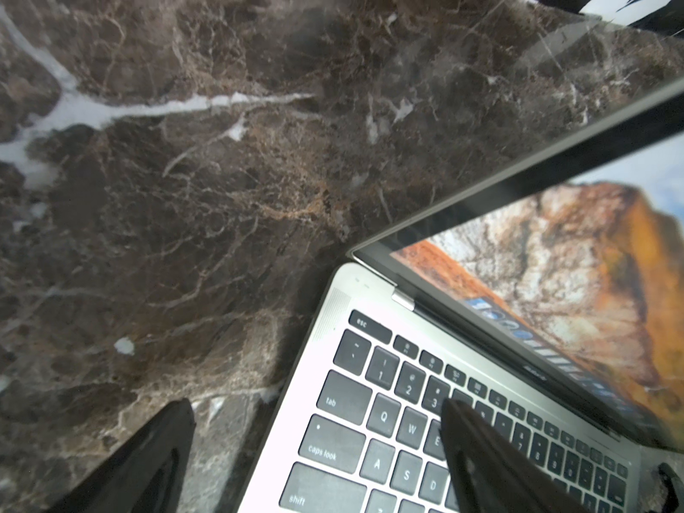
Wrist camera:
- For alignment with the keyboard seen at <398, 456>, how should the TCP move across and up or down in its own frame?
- right by 1.6 in; down by 2.5 in
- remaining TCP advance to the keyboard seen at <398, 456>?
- ~0.9 in
